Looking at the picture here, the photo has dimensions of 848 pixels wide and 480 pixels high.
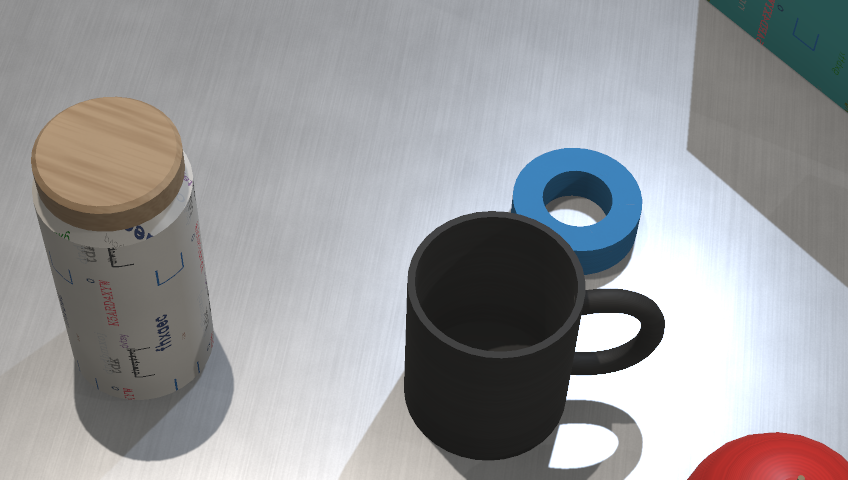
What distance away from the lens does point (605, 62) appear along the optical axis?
2.829 feet

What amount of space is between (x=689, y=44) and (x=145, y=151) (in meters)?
0.334

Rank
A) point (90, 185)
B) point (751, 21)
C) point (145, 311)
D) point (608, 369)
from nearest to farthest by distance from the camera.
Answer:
point (90, 185) < point (145, 311) < point (608, 369) < point (751, 21)

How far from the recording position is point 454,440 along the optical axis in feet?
2.364

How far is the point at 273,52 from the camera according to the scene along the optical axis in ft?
2.823

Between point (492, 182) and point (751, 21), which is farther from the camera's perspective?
point (751, 21)

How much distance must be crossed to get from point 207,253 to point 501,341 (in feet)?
0.464

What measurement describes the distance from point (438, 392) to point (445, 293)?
0.181 feet

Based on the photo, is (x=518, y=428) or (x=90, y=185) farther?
(x=518, y=428)

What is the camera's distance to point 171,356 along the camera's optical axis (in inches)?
28.18

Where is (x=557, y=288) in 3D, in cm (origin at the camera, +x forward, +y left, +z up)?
(71.7, -5.6, -2.0)

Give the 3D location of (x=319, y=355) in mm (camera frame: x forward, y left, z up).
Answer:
(757, 46, -51)

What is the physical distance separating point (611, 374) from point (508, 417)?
74 millimetres

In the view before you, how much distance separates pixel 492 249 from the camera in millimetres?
720

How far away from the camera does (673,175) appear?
821mm

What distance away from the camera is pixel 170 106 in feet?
2.750

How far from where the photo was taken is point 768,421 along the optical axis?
2.438ft
